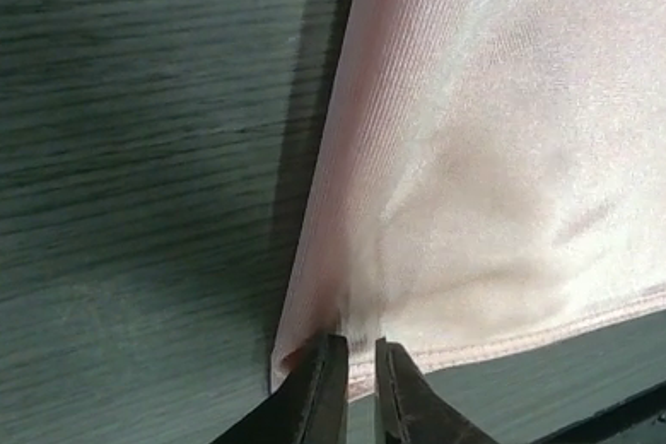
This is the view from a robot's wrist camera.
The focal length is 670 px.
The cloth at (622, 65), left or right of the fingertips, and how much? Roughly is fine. right: 53 millimeters
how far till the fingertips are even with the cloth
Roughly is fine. 32 millimeters
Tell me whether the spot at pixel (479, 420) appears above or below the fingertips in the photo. below
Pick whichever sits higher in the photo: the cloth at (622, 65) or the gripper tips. the cloth at (622, 65)
